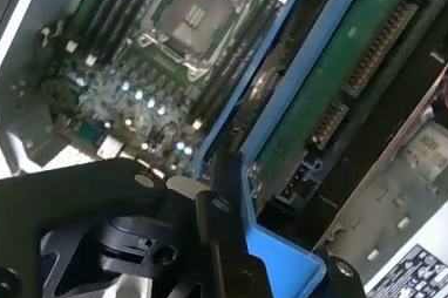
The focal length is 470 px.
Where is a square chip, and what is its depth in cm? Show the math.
Pixel: (191, 22)
Opposite edges: (169, 4), (219, 31)
Size in pixels = √((219 − 169)² + (31 − 4)²) = 57 px
True size ≈ 5.3 cm
Depth = focal length × true size ÷ size in pixels = 470 × 5.3 ÷ 57 = 43.7 cm
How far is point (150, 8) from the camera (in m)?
0.440
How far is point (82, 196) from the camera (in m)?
0.095
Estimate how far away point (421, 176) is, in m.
0.419
